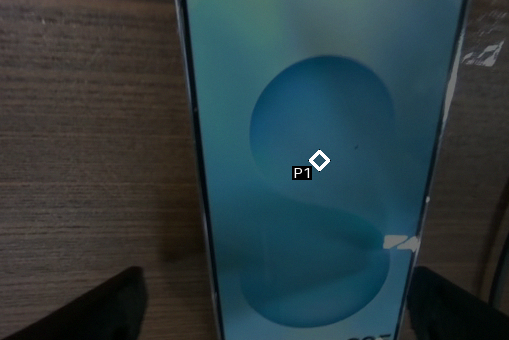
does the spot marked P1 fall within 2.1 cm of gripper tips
Nope

